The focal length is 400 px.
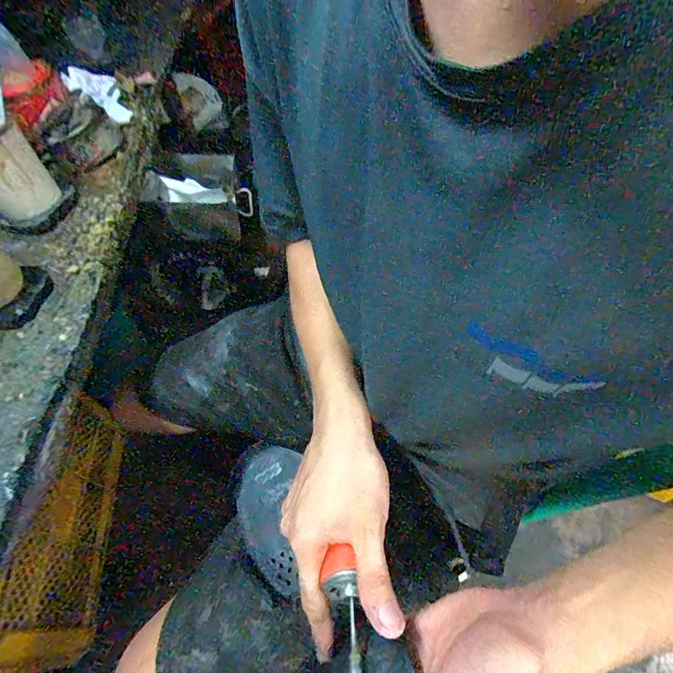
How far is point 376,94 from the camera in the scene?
0.880 feet

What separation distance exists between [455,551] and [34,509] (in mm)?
357

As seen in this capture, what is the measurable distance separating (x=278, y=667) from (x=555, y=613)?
24.1 cm

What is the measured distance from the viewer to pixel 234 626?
0.35 metres

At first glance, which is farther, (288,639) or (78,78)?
(78,78)

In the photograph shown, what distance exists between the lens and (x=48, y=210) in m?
0.54

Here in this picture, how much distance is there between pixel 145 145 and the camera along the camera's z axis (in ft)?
2.21

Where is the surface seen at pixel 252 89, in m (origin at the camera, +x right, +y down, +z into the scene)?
(-0.155, -0.456, 0.730)

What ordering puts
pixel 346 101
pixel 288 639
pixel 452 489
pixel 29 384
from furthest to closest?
pixel 29 384 > pixel 288 639 > pixel 452 489 > pixel 346 101

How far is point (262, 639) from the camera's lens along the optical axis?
35.1 cm

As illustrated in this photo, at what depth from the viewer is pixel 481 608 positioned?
0.859 ft

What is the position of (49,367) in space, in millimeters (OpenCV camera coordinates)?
(-296, 32, 408)

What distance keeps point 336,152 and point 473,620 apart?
0.34 metres

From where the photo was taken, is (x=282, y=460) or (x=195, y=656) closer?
(x=195, y=656)

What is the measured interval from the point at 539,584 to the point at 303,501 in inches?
6.67

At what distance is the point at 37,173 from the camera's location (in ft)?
1.69

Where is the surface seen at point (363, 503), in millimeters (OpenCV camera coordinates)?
(20, 122, 289)

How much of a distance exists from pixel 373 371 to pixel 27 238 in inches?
18.80

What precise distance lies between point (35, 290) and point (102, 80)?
17.46 inches

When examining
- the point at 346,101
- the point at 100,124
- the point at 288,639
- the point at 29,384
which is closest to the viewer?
the point at 346,101

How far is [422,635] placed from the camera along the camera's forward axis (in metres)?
0.27

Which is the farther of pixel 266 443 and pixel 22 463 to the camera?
pixel 266 443

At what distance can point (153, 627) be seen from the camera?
1.267 ft
